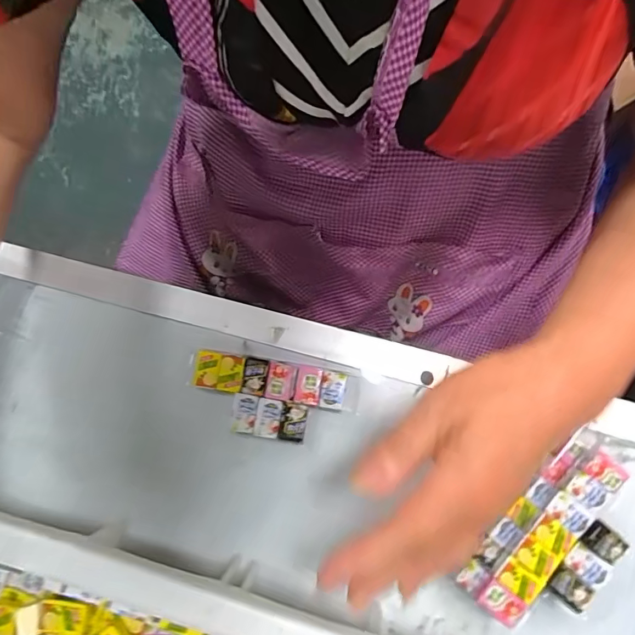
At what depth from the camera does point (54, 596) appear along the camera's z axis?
0.793 feet

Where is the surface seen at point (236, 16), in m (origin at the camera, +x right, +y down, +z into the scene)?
(-0.037, -0.136, 0.198)

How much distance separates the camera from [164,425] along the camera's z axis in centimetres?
30.8

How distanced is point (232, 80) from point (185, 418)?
0.712 ft

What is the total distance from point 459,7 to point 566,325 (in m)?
0.157

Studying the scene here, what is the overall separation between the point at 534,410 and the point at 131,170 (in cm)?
113.5

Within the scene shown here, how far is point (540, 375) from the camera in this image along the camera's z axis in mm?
207

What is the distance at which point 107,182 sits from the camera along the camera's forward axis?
1063 millimetres

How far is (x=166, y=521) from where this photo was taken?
293mm

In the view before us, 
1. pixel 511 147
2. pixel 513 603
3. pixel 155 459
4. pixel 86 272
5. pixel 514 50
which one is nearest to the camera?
pixel 514 50

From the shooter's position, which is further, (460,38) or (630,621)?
(630,621)

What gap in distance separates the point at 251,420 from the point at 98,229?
3.113 ft

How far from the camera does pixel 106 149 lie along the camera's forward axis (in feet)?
3.475

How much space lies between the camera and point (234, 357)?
1.006ft

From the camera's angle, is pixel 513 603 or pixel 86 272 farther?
pixel 86 272

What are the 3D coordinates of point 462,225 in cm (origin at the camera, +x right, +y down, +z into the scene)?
(10.7, -6.8, 32.2)

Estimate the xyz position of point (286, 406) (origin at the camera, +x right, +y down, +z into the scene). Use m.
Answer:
(-0.021, 0.061, 0.301)

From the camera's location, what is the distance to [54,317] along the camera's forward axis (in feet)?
1.057

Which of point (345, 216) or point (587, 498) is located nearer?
point (587, 498)

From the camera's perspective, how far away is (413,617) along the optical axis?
0.286 meters

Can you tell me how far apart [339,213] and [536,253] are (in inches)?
6.31

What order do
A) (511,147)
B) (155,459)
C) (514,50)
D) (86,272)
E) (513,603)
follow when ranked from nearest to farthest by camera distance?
(514,50) < (511,147) < (513,603) < (155,459) < (86,272)

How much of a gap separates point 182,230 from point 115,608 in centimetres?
29.7
